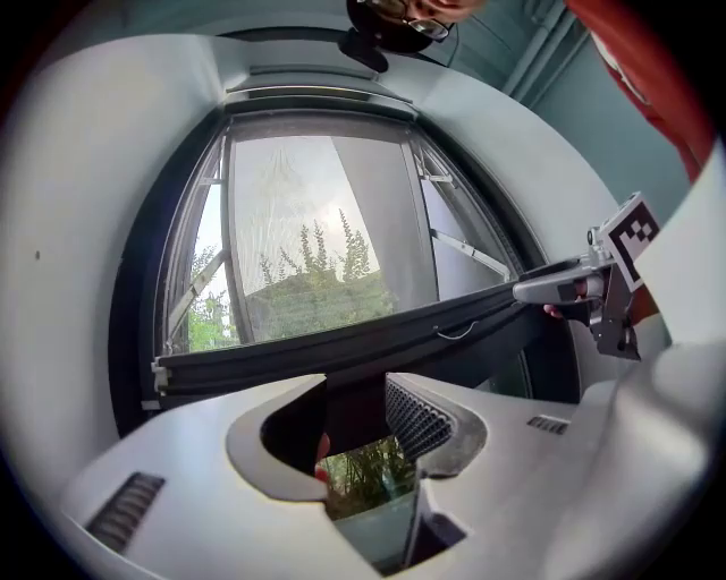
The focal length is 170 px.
range offset the spot at (484, 307) behind the spot at (465, 373) ... 1.4 inches
farther one between the spot at (401, 167) and the spot at (336, 414) ... the spot at (401, 167)
the spot at (303, 190) depth (from camera) ... 19.0 inches
the spot at (478, 343) camera range ... 8.8 inches
the spot at (415, 241) camera depth ... 24.8 inches
